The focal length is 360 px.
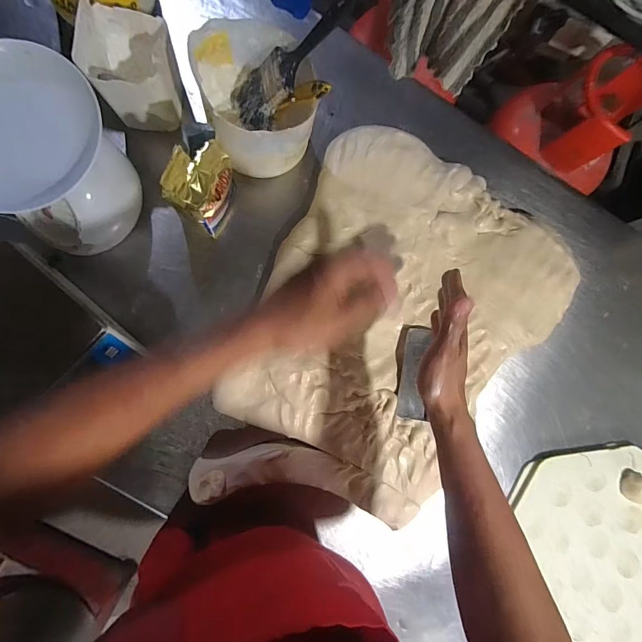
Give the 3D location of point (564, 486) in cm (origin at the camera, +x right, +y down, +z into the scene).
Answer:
(42.0, 28.6, 62.0)

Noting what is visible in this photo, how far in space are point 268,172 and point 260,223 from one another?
3.59 inches

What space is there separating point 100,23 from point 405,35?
19.03 inches

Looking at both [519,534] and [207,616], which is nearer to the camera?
[207,616]

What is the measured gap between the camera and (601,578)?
624mm

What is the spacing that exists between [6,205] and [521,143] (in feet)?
3.306

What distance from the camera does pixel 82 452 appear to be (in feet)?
0.864

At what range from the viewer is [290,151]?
1.794 ft

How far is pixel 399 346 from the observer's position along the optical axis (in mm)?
596

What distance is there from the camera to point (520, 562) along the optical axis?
340 millimetres

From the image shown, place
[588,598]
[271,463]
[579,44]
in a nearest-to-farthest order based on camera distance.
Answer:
[271,463] < [588,598] < [579,44]

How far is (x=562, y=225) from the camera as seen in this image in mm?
678

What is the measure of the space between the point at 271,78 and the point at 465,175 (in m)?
0.348

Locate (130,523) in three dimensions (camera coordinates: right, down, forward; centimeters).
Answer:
(-69.2, 73.7, 130.7)

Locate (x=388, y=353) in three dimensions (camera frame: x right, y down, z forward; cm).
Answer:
(11.1, 5.4, 59.4)

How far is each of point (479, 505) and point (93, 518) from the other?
1.419m

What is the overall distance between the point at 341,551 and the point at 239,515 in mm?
176

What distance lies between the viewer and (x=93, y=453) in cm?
26.9

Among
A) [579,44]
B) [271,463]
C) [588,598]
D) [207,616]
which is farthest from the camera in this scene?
[579,44]

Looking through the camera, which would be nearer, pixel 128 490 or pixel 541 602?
pixel 541 602

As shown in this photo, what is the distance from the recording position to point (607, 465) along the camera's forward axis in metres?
0.631

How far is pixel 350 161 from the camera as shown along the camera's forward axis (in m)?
0.596
